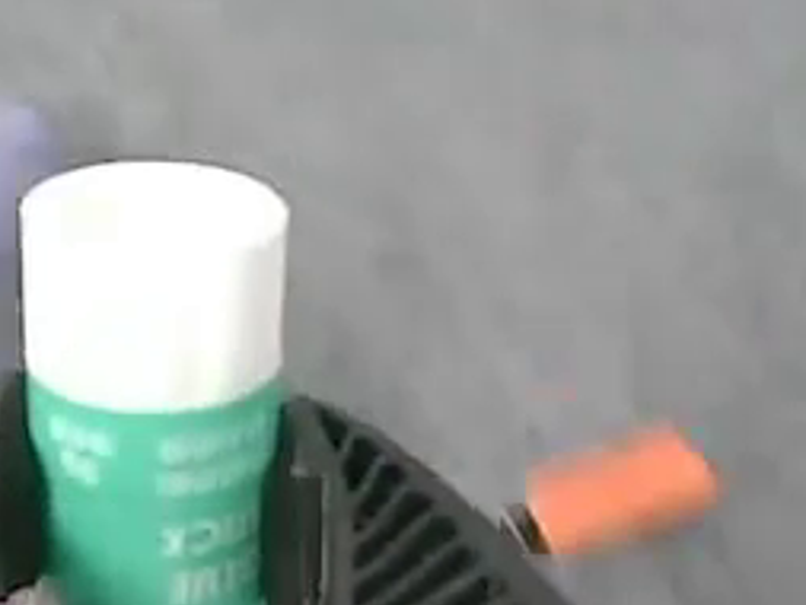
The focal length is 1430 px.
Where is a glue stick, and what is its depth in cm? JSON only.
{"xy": [151, 275], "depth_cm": 11.5}
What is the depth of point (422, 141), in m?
0.372
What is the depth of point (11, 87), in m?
0.377
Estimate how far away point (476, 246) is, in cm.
35.6
